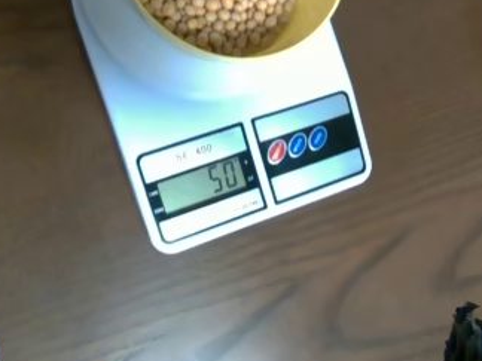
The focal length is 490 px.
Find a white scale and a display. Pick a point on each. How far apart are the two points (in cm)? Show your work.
White scale: pixel (240, 132), depth ≈ 29.2 cm
Display: pixel (213, 180), depth ≈ 29.0 cm
Offset in the image plane ≈ 3.3 cm
Depth offset = 29.2 - 29.0 = 0.2 cm
Total distance = sqrt(offset in the image plane^2 + depth offset^2) = sqrt(3.3^2 + 0.2^2) = 3.3 cm
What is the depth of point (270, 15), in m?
0.274
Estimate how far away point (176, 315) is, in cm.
29.8
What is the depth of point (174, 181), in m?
0.284
